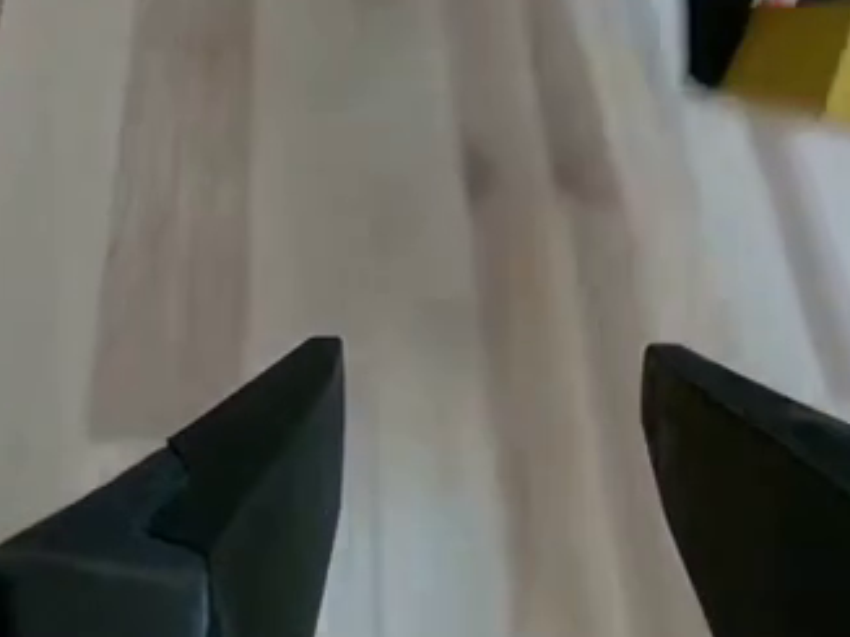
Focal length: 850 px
### I'm the arm. In my wrist camera, how far is the block at <840, 58> above or below where I'm pointing?
a: 0.021m up b: 0.021m down
a

### How far to the side of the end effector does the block at <840, 58> lie?
a: 0.094m left b: 0.094m right
b

### Project the fingertip-to-block at <840, 58> vector onto the approach axis: how long is it?
a: 0.120m b: 0.192m c: 0.497m d: 0.309m
a

